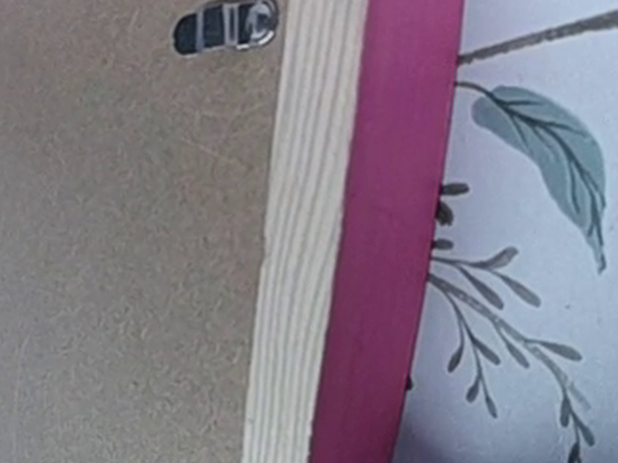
Q1. What's the distance to the surface at <73, 0> from the camera position? In mm, please. Digits only.
A1. 172

Q2. Which is farther out, the surface at <462, 96> or the surface at <41, 194>?
A2. surface at <41, 194>

Q3. Depth to the surface at <39, 242>, please. In mm, please. Digits only.
A3. 199

Q4. is the surface at <534, 96> closer than 40mm to the camera
(Y/N)
A4. N.

Q5. I need the actual distance from the surface at <301, 318> to the surface at <580, 44>, not the on-screen one. In mm, please. Digits only.
A5. 51

Q6. distance camera the surface at <580, 44>
In mm, please. Digits only.
A6. 74

Q7. What distance separates the surface at <301, 318> from the camera? In mm, please. Digits only.
A7. 89

Q8. Work out how far the surface at <462, 96> is from the surface at <39, 242>. In mm, please. Digits only.
A8. 157

